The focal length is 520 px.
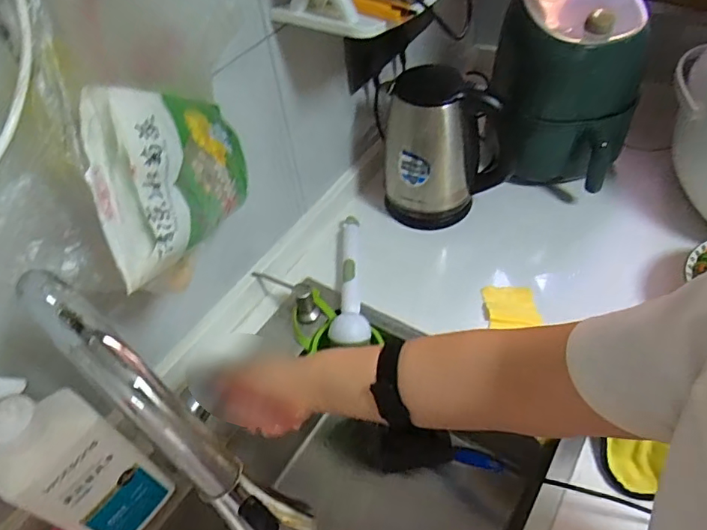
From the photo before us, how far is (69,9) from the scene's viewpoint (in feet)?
1.221

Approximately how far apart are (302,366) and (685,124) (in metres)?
0.699

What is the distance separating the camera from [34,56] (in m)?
0.357

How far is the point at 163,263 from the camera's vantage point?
0.447 m

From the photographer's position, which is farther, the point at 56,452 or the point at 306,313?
the point at 306,313

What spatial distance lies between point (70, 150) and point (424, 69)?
54.4 centimetres

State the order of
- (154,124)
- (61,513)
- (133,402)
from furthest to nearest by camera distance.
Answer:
(61,513) → (154,124) → (133,402)

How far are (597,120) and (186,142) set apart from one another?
66.5 centimetres

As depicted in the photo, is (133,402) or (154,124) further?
(154,124)

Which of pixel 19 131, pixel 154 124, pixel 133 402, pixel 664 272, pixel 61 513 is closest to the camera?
pixel 133 402

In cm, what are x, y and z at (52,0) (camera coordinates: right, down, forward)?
(-20.5, -18.0, 36.0)

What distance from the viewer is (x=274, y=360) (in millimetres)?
520

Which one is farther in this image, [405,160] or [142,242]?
[405,160]

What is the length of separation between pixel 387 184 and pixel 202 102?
0.376 meters

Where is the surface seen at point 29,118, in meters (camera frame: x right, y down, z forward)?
(-0.228, -0.103, 0.372)

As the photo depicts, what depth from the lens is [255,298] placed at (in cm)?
79.2

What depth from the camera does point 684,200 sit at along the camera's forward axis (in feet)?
2.662

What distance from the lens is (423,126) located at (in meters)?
0.723

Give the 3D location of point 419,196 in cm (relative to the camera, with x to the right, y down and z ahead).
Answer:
(10.5, -11.0, 82.6)

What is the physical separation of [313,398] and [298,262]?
399mm

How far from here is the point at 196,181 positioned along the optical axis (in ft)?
1.559

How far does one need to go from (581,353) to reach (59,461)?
0.436 metres

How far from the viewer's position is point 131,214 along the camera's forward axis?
411 millimetres
